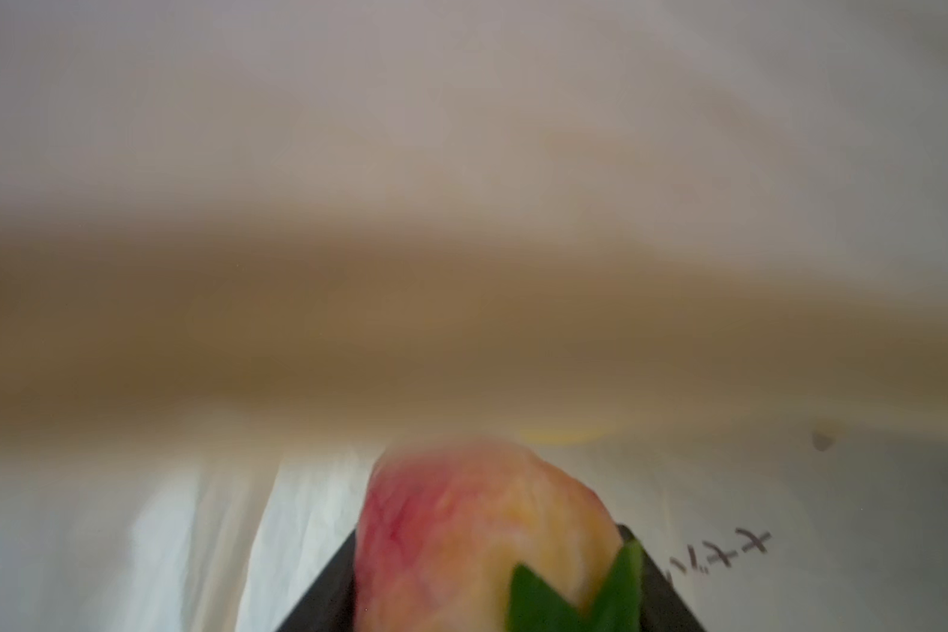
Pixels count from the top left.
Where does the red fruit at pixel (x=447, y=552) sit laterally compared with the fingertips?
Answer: Left: 6 mm.
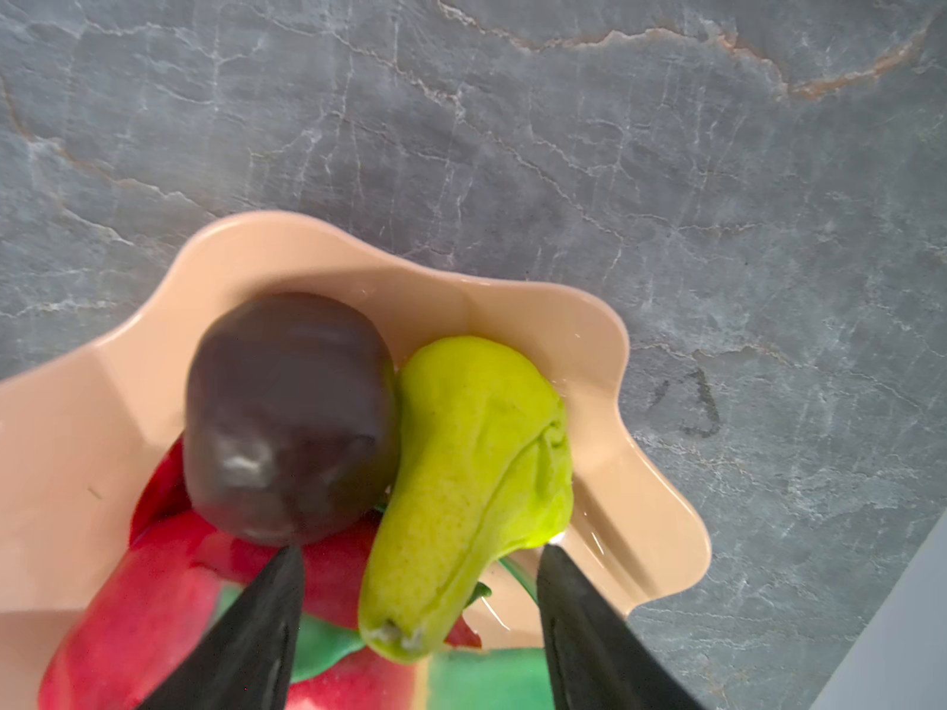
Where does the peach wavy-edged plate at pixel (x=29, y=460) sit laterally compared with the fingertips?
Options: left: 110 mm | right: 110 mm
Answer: left: 110 mm
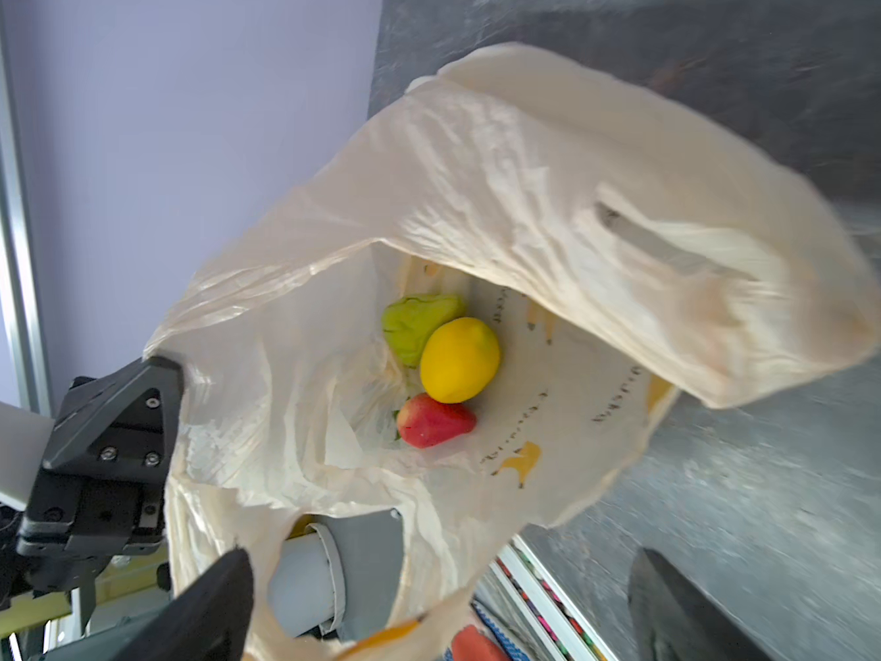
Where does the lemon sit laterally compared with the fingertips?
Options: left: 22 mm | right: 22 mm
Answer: right: 22 mm
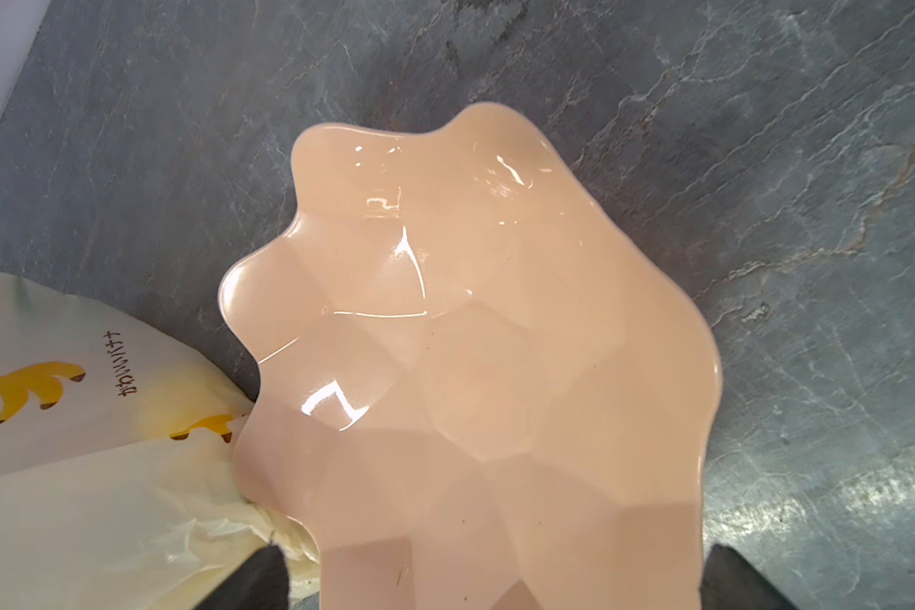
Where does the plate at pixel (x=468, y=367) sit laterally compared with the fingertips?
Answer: Left: 10 mm.
